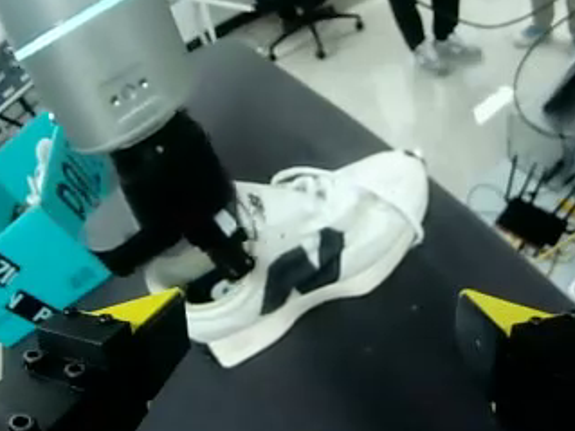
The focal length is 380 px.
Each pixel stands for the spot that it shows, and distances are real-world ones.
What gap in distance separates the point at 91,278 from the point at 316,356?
0.345 metres

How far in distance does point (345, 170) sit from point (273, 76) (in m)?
0.400

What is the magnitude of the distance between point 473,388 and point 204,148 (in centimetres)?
27.6

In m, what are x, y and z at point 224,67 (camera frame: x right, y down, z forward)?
(-0.149, -0.332, 0.815)

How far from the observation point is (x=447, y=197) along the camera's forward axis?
1.258 feet

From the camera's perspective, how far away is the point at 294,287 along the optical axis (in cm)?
33.6

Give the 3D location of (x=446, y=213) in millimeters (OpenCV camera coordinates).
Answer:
(164, 2, 373)

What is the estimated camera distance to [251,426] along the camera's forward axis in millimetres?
314

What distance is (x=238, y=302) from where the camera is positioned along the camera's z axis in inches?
12.30

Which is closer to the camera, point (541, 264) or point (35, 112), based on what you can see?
point (541, 264)

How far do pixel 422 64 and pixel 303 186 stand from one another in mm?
1711

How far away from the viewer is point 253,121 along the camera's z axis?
2.018 feet

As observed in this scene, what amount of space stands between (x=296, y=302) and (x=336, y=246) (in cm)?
6.8

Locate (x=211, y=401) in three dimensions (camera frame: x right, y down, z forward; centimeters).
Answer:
(-7.7, 18.6, 34.3)

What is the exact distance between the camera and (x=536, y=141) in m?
0.879

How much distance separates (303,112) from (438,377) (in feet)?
1.429

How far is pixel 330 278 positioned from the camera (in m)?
0.337

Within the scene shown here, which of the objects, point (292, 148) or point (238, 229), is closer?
point (238, 229)

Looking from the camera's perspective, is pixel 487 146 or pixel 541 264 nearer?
pixel 541 264

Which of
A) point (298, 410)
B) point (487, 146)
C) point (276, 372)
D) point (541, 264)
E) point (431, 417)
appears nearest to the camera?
point (431, 417)

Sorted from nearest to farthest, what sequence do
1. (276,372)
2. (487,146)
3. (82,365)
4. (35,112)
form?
(82,365), (276,372), (487,146), (35,112)

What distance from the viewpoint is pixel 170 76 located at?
194 millimetres

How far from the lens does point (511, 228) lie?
0.958 m
